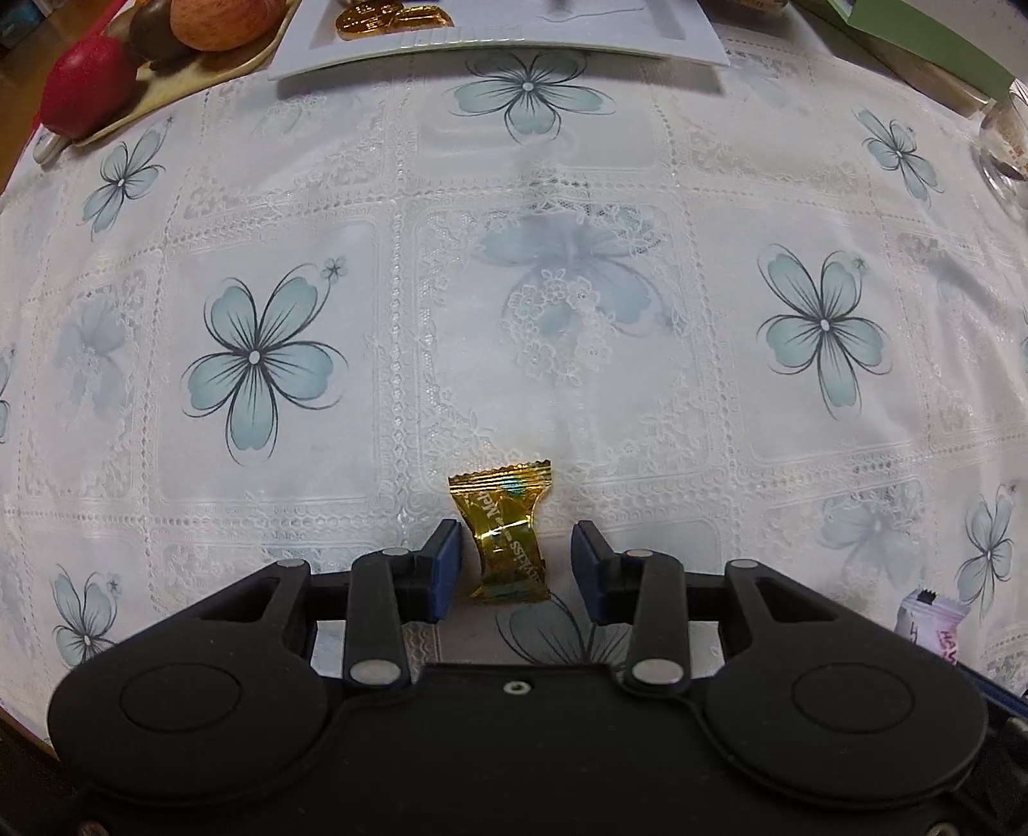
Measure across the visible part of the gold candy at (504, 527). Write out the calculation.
Physical size ≈ 4.4 cm
Endpoints: (498, 468), (513, 602)
Size in pixels = sqrt((513 - 498)^2 + (602 - 468)^2) = 135 px
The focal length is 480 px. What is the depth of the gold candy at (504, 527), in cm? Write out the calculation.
Distance from the camera = focal length * physical size / size in pixels = 480 * 4.4 / 135 = 15.6 cm
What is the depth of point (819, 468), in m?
0.174
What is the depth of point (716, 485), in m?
0.172
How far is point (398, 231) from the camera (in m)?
0.184
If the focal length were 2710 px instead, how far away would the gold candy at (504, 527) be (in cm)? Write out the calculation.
Distance from the camera = focal length * physical size / size in pixels = 2710 * 4.4 / 135 = 88.3 cm
